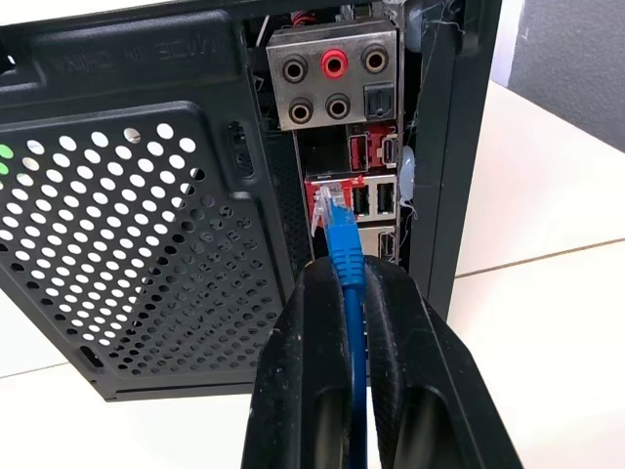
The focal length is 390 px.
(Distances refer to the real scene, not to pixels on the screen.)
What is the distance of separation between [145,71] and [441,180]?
97 millimetres

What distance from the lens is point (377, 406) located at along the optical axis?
0.228ft

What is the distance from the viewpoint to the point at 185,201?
0.133m

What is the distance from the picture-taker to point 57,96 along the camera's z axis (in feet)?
0.360

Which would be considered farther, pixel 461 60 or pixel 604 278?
pixel 604 278

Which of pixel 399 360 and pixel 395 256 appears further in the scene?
pixel 395 256

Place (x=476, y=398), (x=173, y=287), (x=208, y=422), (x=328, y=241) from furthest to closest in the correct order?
(x=208, y=422)
(x=173, y=287)
(x=328, y=241)
(x=476, y=398)

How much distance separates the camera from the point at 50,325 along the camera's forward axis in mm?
173

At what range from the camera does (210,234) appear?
14.3cm

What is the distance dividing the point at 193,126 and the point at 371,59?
2.18 inches

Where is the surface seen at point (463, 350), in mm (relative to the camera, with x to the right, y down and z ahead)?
(27, 20, 65)

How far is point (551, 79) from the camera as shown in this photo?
521 millimetres

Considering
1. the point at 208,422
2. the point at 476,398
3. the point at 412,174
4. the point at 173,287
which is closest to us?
the point at 476,398

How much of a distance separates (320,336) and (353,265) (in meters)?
0.031

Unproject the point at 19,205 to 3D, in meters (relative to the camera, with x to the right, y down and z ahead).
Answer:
(-0.101, -0.010, 0.133)

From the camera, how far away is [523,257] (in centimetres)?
25.6

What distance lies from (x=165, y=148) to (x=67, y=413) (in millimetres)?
185

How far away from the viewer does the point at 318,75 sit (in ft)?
0.363

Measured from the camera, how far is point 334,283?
0.247ft

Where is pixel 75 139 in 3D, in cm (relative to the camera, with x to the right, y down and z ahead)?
(-7.2, -2.9, 11.7)

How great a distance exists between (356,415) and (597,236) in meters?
0.277

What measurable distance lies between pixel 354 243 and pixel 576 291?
0.692ft

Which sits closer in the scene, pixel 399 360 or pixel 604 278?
pixel 399 360
